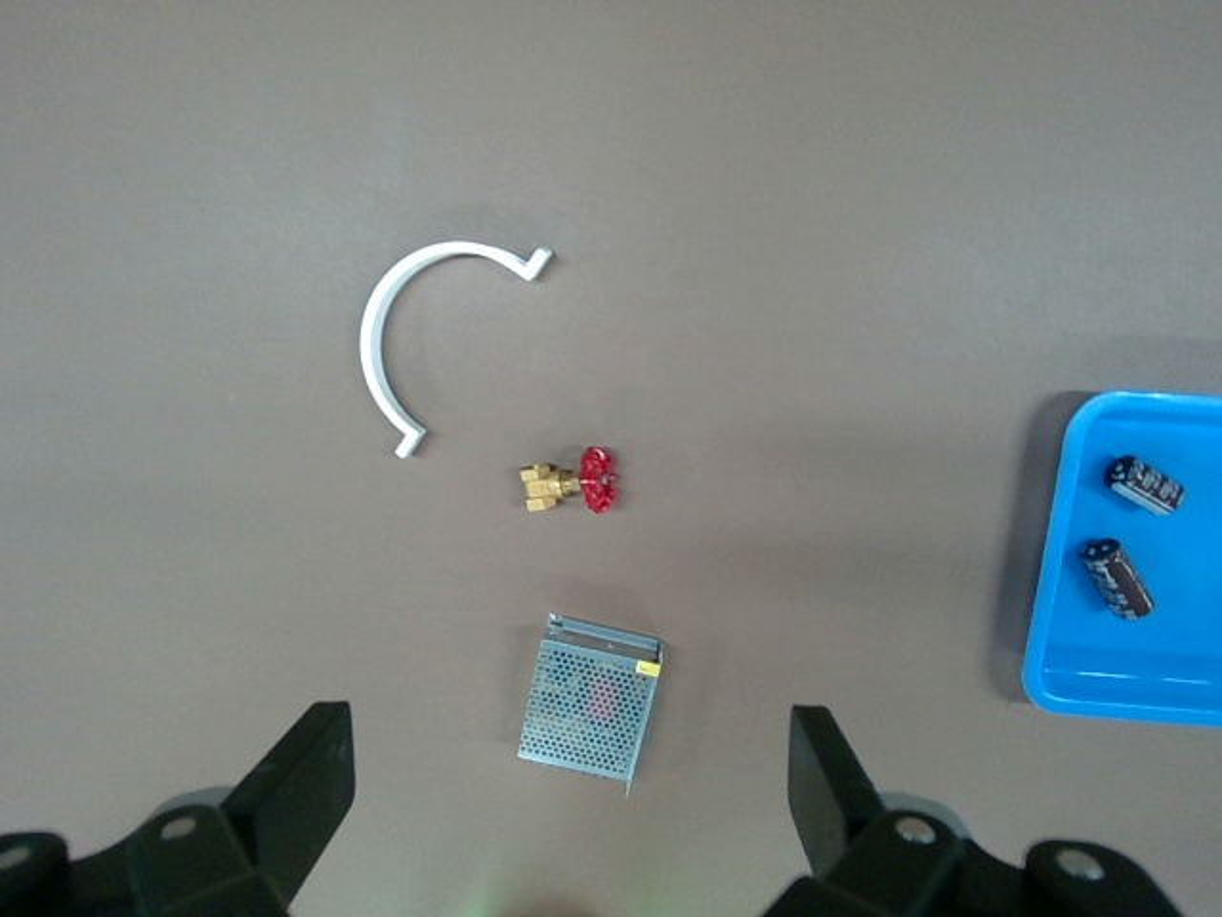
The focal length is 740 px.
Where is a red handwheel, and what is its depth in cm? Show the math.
Position in the image: (596, 476)
Opposite edges: (597, 447), (597, 512)
Apparent size = 512 - 447 = 65 px
Actual size: about 5.0 cm
Depth = focal length * actual size / apparent size = 740 * 5.0 / 65 = 56.9 cm
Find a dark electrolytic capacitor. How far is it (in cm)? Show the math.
Position in the image: (1104, 558)
Opposite edges: (1094, 541), (1139, 617)
Apparent size = sqrt((1139 - 1094)^2 + (617 - 541)^2) = 88 px
Actual size: about 6.9 cm
Depth = focal length * actual size / apparent size = 740 * 6.9 / 88 = 58.0 cm
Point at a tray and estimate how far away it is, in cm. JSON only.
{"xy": [1093, 663], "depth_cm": 61.6}
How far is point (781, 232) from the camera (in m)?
0.564
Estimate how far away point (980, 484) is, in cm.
59.4
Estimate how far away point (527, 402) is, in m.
0.597
